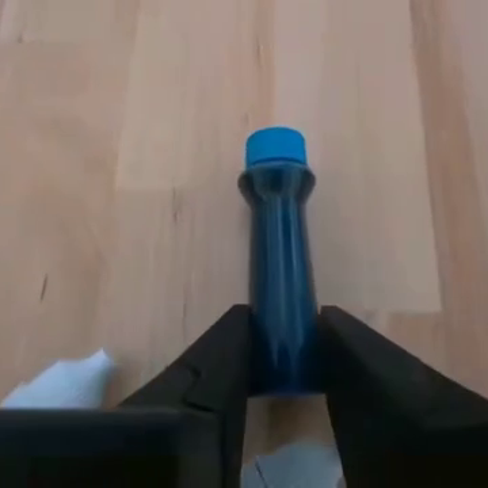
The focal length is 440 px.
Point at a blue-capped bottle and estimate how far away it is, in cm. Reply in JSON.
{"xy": [277, 258], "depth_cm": 10.3}
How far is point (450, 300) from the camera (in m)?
0.116
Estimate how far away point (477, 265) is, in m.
0.119
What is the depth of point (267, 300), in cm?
10.0
